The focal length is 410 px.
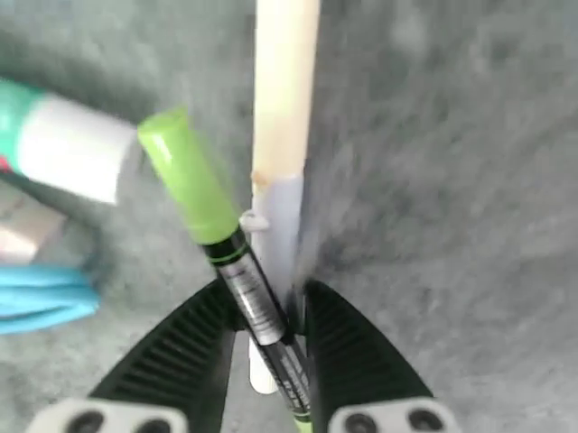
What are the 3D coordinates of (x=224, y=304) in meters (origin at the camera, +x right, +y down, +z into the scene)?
(-0.020, 0.024, 0.111)

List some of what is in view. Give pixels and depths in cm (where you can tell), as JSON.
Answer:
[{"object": "cream pen", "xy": [284, 90], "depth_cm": 8.1}, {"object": "green-capped marker", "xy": [185, 185]}]

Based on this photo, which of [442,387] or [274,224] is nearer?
[274,224]

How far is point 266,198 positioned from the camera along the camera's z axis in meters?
0.10

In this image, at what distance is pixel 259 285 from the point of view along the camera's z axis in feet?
0.32

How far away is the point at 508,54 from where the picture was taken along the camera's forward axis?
0.306 ft

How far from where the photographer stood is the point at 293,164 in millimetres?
91

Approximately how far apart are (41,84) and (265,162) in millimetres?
61

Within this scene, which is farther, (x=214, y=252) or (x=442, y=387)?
(x=442, y=387)

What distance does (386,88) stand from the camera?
3.86 inches

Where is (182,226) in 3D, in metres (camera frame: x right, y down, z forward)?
(-0.035, 0.003, 0.122)

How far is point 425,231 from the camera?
0.12m

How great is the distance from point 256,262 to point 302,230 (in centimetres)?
2.6

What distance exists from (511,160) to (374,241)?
4.2cm

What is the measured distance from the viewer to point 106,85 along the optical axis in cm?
10.1

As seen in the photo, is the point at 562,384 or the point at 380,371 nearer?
the point at 380,371

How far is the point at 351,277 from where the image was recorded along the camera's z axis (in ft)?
0.42

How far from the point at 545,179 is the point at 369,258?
0.05m
